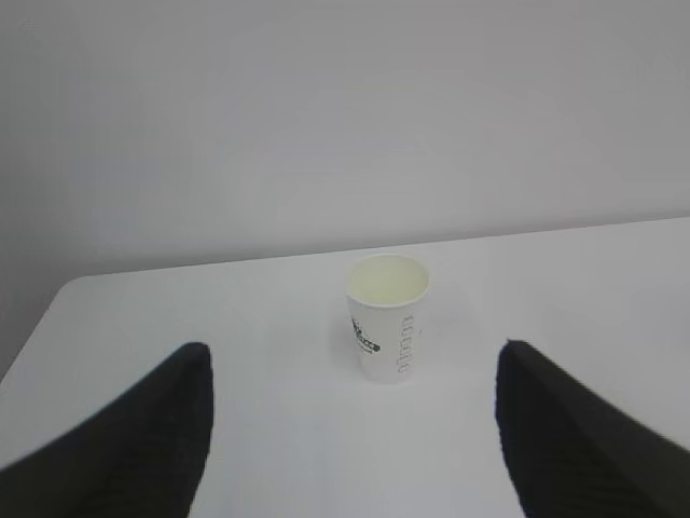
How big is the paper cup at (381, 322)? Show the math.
Actual span ≈ 13.0 cm
Edges: (373, 380), (392, 255)
Span in the image = √((392 - 373)² + (380 - 255)²) = 126 px
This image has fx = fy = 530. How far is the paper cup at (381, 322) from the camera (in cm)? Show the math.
Distance from the camera = focal length · actual span / span in the image = 530 · 13.0 / 126 = 54.7 cm
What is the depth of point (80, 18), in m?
0.58
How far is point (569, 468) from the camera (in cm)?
8.4
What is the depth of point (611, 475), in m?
0.07
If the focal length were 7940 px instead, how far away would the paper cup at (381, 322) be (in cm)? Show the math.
Distance from the camera = focal length · actual span / span in the image = 7940 · 13.0 / 126 = 819.2 cm
